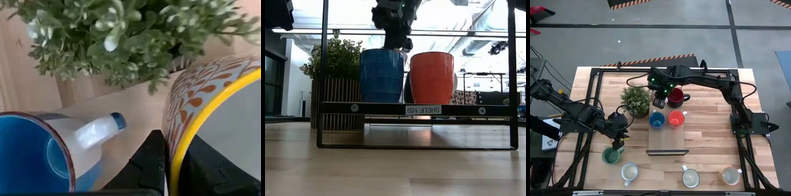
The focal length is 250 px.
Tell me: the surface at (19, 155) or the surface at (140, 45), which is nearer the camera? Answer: The surface at (140, 45).
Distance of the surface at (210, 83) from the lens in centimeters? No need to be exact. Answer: Around 9 cm.
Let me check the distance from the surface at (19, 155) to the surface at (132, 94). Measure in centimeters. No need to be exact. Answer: Around 12 cm.
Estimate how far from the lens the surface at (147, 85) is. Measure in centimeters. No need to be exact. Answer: Around 25 cm.
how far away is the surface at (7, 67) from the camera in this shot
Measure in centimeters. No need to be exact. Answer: Around 33 cm.
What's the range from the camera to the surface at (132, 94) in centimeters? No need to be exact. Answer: Around 25 cm.
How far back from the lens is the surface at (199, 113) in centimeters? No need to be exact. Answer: Around 8 cm.
